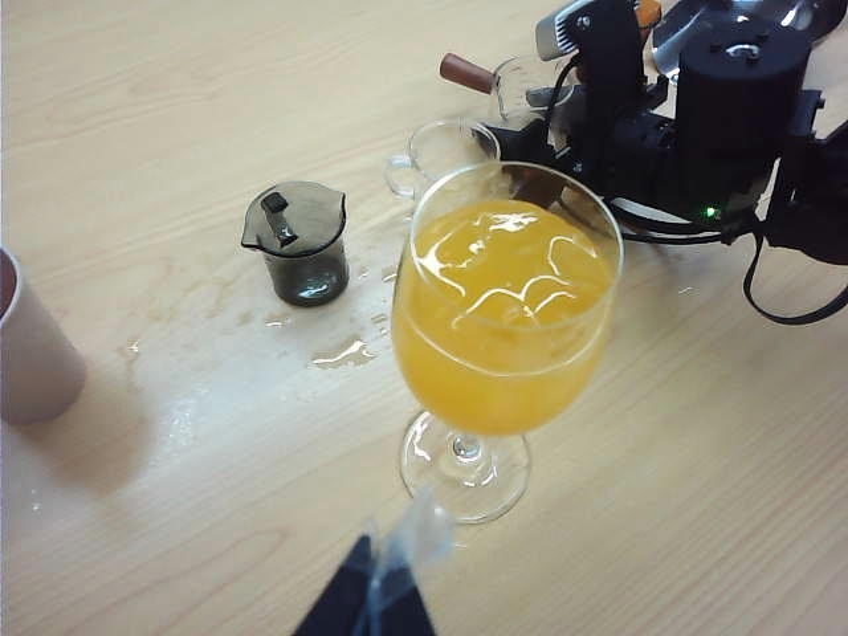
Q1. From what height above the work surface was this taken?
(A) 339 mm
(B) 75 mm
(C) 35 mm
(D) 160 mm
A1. (A) 339 mm

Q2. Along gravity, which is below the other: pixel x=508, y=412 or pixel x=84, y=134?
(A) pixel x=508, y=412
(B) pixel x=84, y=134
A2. (B) pixel x=84, y=134

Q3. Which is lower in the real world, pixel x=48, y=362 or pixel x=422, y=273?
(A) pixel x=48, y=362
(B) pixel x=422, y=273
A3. (A) pixel x=48, y=362

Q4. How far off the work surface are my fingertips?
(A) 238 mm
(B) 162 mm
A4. (A) 238 mm

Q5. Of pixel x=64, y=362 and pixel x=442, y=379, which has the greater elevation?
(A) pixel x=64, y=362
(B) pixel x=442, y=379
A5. (B) pixel x=442, y=379

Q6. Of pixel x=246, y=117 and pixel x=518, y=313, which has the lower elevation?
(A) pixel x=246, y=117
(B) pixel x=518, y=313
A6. (A) pixel x=246, y=117

